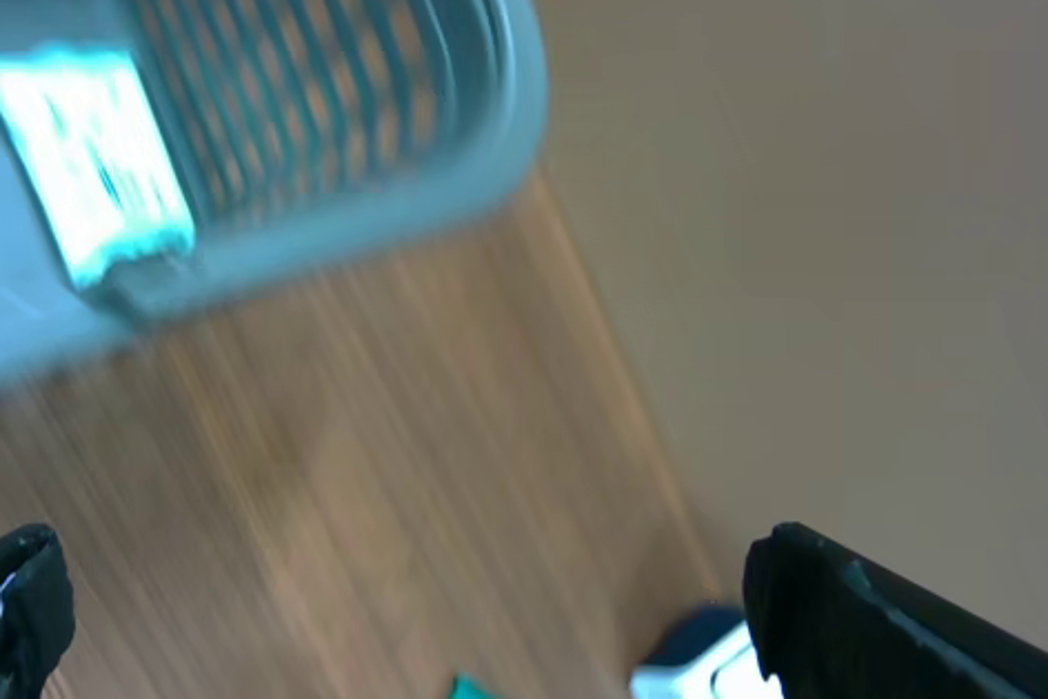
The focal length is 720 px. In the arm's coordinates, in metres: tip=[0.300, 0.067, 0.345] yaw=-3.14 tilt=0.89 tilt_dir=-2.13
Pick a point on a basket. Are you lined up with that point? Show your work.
Basket: pixel (325, 27)
Going straight down, the gripper lands at: (47, 511)
Error right in the picture ≈ 0.057 m
Error up in the picture ≈ 0.202 m
Picture right, in the arm's axes = (cos(yaw), sin(yaw)) = (cos(-3.14), sin(-3.14)) = (-1.000, -0.002)
Picture up, in the arm's axes = (-sin(yaw), cos(yaw)) = (0.002, -1.000)
Move = error right × picture right + error up × picture up = 0.057 × (-1.000, -0.002) + 0.202 × (0.002, -1.000) = (-0.057, -0.202) m
Goal = tip + move = (0.300, 0.067) + (-0.057, -0.202) = (0.243, -0.135) m
Length of the move = √((-0.057)² + (-0.202)²) = 0.210 m
Lined up (within 0.02 m)? 0.210 ≥ 0.02, so no
